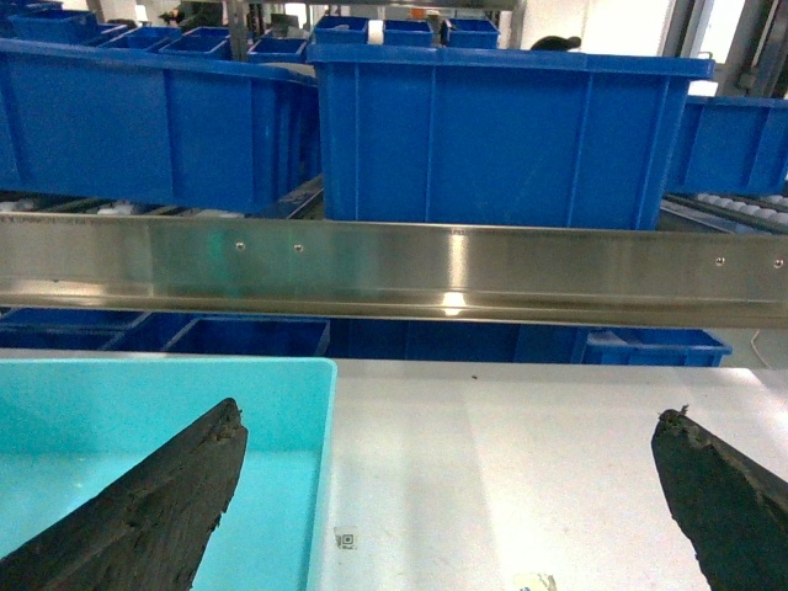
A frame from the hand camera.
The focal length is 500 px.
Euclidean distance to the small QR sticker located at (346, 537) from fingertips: 12.5 in
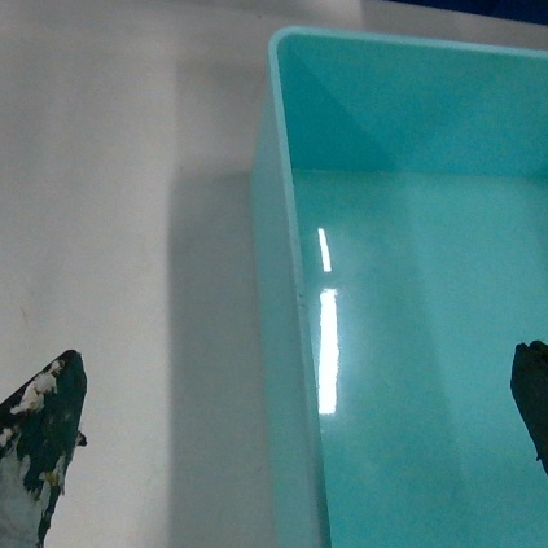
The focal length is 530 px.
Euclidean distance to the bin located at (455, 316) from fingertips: 8.1 in
